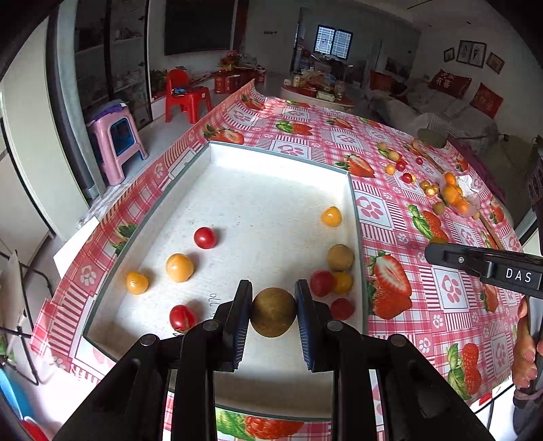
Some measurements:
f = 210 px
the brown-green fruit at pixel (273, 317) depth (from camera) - 98 millimetres.
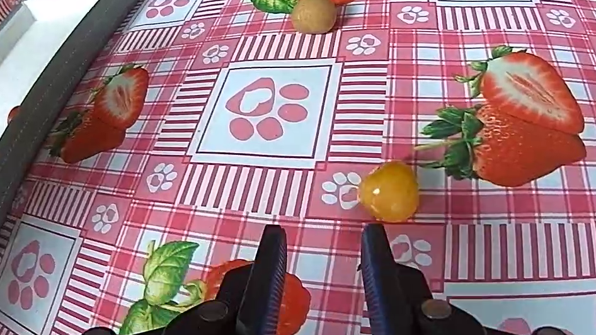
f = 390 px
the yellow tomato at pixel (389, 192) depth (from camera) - 144 millimetres.
